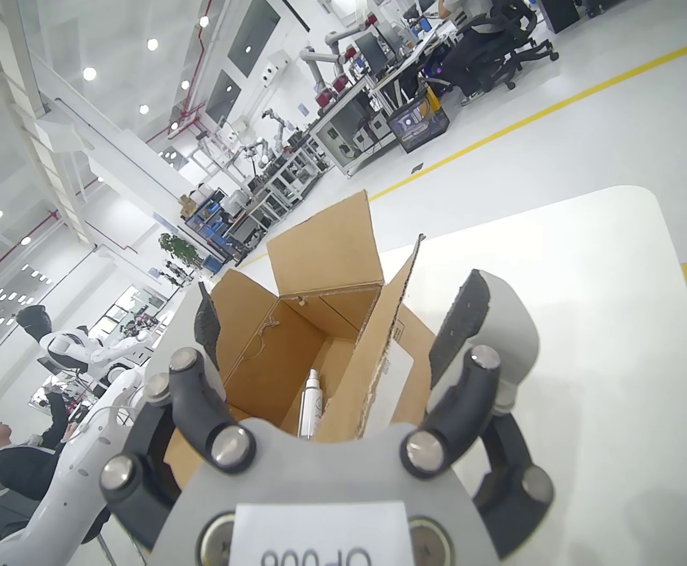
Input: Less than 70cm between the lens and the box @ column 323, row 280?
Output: yep
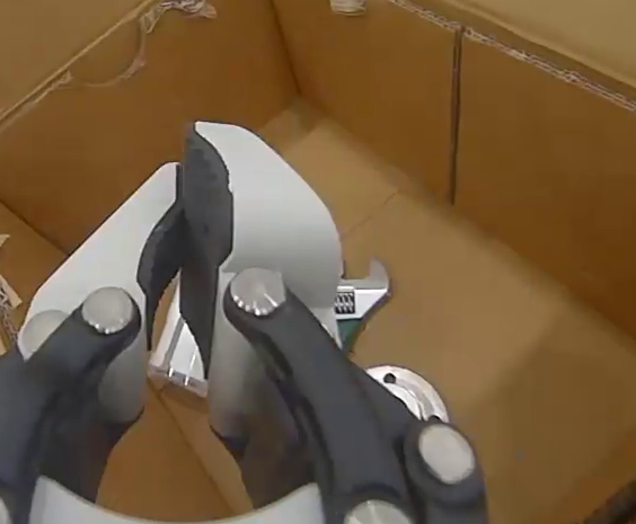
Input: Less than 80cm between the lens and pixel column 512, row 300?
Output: yep
